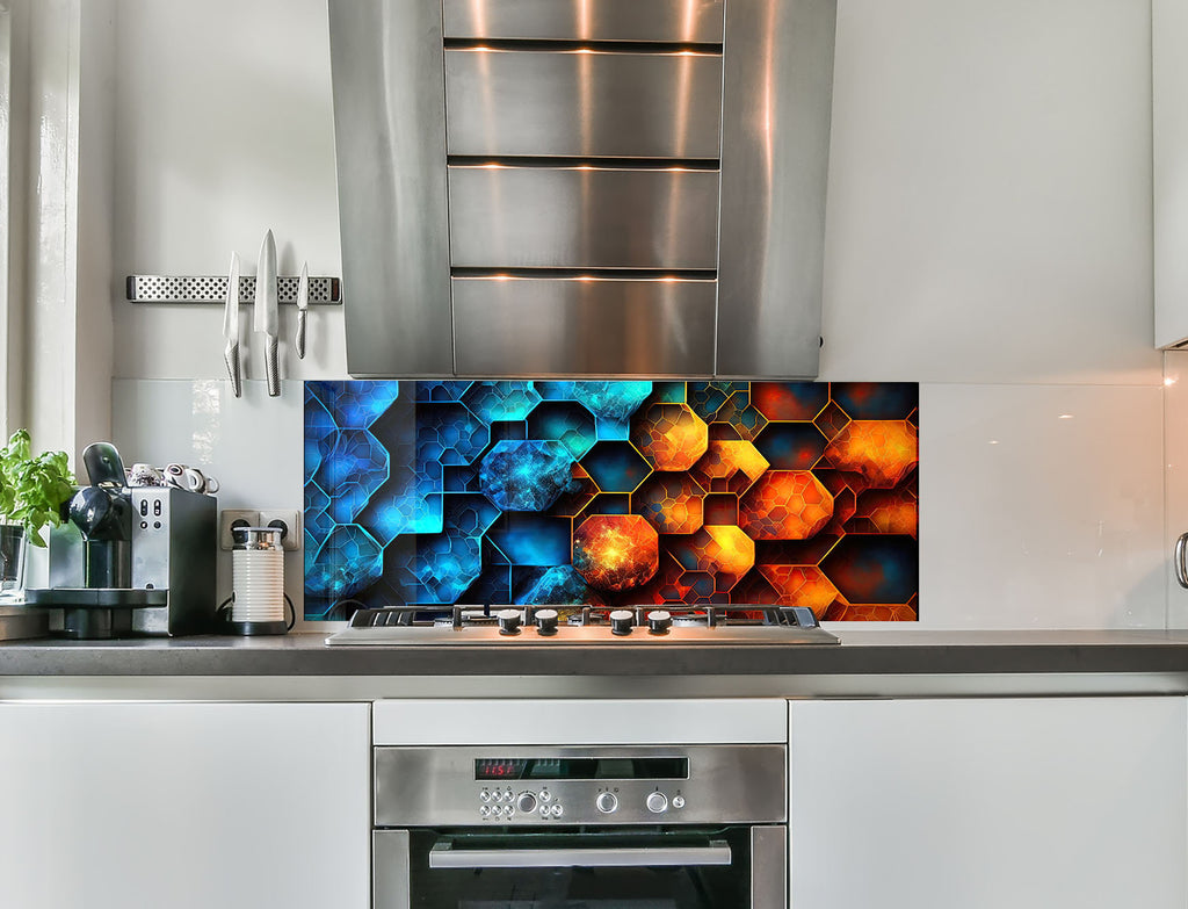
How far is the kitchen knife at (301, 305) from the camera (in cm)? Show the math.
Edges: (304, 263), (299, 359)
Actual size across the view ≈ 20.2 cm
Apparent size = √((304 - 299)² + (359 - 263)²) = 96 px
Focal length ≈ 970 px
Depth = focal length × actual size / apparent size = 970 × 20.2 / 96 = 204.1 cm
